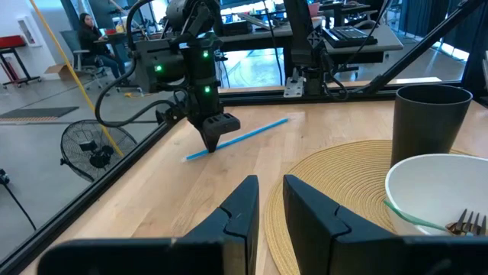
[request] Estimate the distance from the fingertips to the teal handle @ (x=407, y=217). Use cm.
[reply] 17.6
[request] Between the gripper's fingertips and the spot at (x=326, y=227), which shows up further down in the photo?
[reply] the spot at (x=326, y=227)
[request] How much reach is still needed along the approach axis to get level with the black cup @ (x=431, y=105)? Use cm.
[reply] 18.1
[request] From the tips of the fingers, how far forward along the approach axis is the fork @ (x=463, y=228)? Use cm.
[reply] 12.5
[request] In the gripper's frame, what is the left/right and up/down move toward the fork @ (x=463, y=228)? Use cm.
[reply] 22.9 to the right, then 12.9 down
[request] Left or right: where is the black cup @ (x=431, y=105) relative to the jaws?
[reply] right
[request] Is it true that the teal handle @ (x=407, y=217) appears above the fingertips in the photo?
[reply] no
